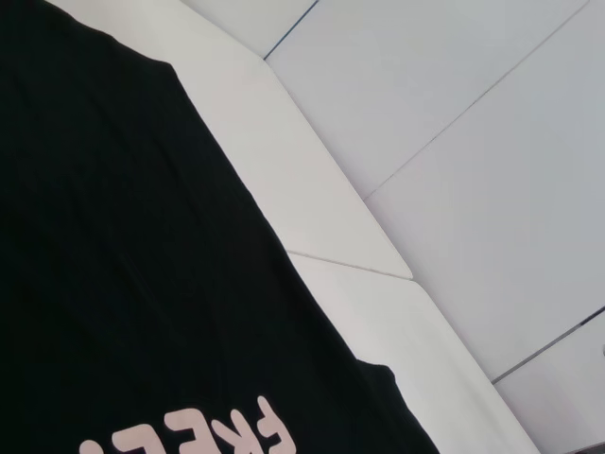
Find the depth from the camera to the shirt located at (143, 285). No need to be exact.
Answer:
~41 cm
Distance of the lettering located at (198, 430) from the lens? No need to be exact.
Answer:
~36 cm
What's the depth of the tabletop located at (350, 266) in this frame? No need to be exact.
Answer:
~77 cm
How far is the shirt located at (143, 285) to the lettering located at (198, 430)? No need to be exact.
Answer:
~11 cm
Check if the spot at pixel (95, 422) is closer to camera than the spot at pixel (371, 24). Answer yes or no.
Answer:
yes
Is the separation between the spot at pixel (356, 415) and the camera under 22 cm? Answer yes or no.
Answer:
no
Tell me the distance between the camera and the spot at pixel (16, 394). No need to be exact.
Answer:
~28 cm
